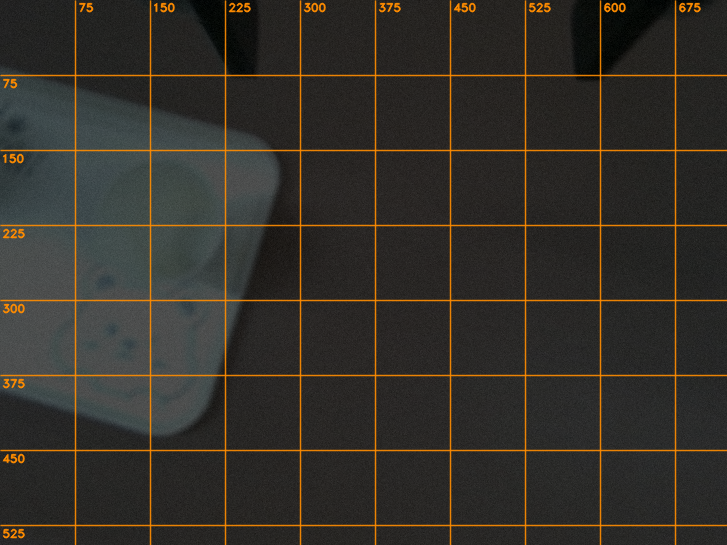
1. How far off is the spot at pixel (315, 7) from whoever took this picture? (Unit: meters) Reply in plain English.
The distance from the camera to the spot at pixel (315, 7) is 0.416 m.
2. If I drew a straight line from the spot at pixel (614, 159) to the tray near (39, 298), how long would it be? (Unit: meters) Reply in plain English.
The direct distance between the spot at pixel (614, 159) and the tray near (39, 298) works out to 0.439 m.
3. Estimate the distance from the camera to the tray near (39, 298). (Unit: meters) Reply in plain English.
In camera coordinates, the tray near (39, 298) has a depth of 0.393 m.
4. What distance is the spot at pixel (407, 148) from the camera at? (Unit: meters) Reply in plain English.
The scene depth at the spot at pixel (407, 148) is 0.404 m.
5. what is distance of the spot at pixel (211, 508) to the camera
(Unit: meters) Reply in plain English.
Along the camera's viewing axis, the spot at pixel (211, 508) is 0.380 m out.
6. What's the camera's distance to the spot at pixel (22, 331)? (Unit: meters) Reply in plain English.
Measured from the camera, the spot at pixel (22, 331) is 0.391 m away.
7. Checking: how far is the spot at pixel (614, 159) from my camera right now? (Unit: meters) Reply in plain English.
The spot at pixel (614, 159) appears at a camera distance of 0.401 m.
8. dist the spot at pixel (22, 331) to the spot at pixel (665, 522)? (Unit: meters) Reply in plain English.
The straight-line distance between the spot at pixel (22, 331) and the spot at pixel (665, 522) is 0.475 m.
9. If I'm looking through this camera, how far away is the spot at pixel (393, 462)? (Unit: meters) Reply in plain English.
The depth of the spot at pixel (393, 462) is 0.381 m.
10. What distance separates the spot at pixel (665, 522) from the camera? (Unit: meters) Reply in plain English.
Relative to the camera, the spot at pixel (665, 522) sits at a depth of 0.374 m.
